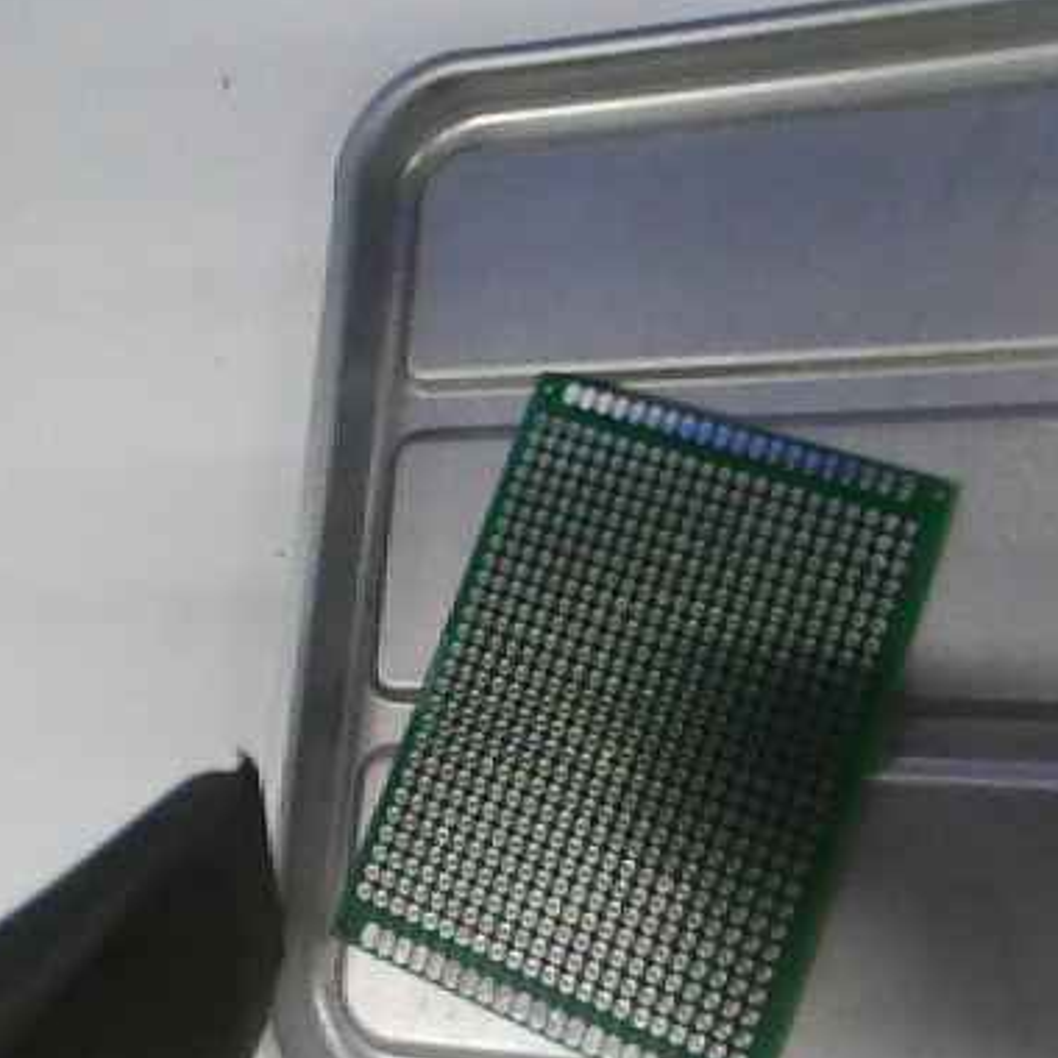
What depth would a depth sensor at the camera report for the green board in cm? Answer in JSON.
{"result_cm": 17.6}
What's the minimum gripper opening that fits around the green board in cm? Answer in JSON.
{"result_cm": 6.0}
